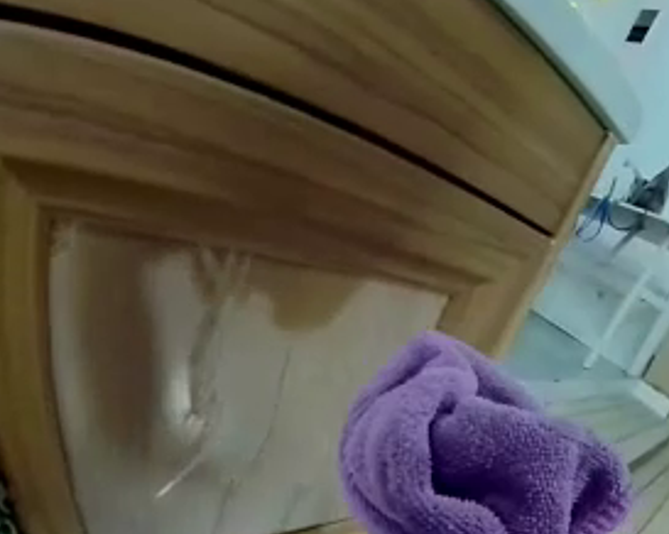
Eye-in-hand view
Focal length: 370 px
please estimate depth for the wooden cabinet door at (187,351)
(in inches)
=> around 6.0 in
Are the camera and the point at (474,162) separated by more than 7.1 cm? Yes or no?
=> yes
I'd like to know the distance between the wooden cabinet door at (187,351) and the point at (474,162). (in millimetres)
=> around 141 mm
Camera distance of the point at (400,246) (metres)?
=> around 0.161 m
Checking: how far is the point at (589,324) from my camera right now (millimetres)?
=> around 1769 mm
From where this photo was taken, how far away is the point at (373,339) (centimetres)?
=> around 18.3 cm
